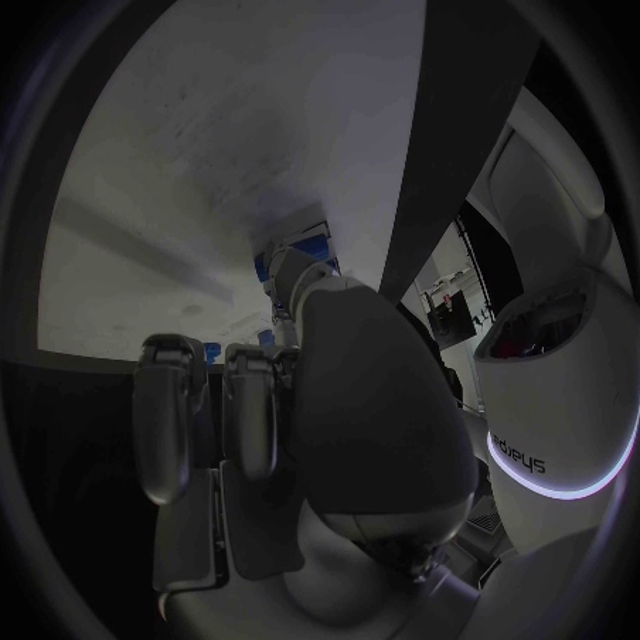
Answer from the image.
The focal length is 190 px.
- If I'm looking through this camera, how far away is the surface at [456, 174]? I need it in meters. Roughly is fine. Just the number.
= 0.13
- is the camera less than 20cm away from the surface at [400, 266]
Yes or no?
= No
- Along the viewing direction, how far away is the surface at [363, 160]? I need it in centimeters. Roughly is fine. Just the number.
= 10
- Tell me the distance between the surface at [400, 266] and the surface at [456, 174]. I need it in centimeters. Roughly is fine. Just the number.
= 16
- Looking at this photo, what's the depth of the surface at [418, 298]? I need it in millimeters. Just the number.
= 1622
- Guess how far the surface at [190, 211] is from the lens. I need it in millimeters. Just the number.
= 85
